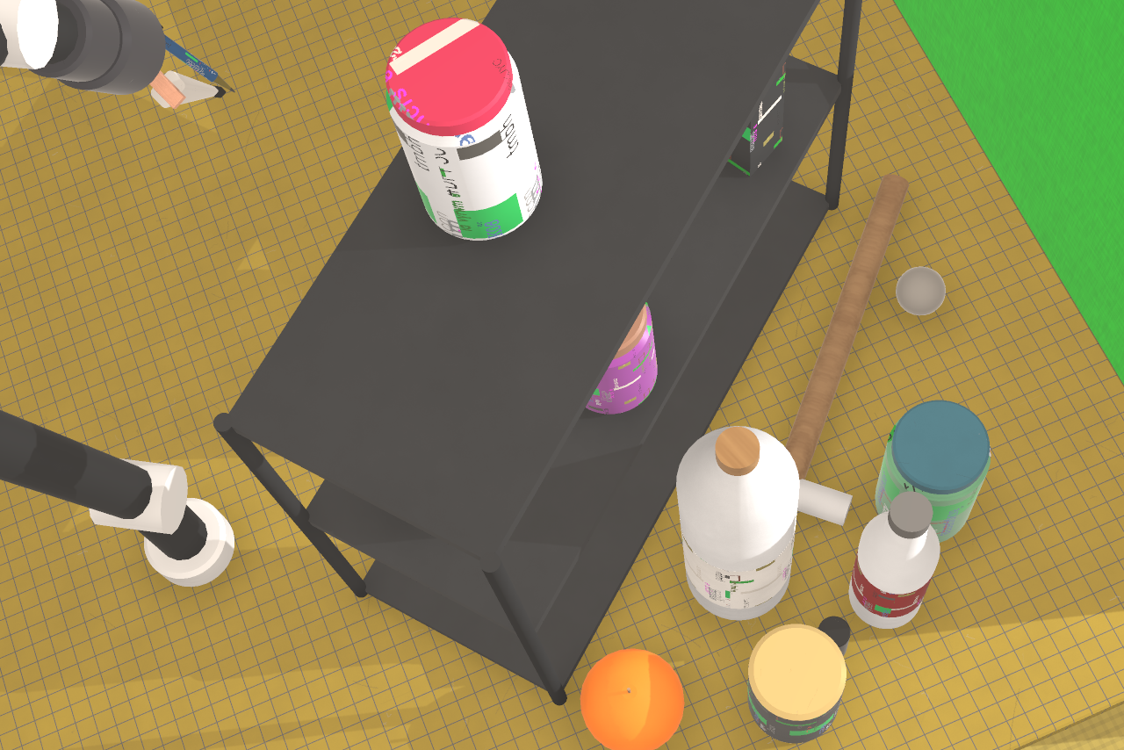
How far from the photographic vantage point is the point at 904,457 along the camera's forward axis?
1.29m

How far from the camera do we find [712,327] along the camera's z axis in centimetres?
149.4

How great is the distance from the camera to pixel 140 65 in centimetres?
118.7

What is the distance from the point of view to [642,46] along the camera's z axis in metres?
1.13

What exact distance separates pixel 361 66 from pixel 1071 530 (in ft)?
2.60

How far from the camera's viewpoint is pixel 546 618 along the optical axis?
141.1 centimetres

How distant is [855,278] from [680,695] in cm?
40.4

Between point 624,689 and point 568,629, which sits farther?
point 568,629

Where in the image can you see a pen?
[195, 63]

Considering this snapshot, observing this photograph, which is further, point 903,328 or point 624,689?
point 903,328

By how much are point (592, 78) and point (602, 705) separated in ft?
1.63

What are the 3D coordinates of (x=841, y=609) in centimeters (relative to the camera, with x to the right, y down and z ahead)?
(23.2, 19.5, 140.1)

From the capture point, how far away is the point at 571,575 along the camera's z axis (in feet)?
4.67

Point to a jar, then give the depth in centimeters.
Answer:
(936, 462), 128.8 centimeters

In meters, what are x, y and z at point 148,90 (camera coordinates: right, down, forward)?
(-0.406, -0.279, 1.658)

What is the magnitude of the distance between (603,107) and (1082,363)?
570mm

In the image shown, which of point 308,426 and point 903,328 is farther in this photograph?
point 903,328

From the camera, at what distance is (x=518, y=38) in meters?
1.14

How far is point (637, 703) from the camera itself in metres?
1.31
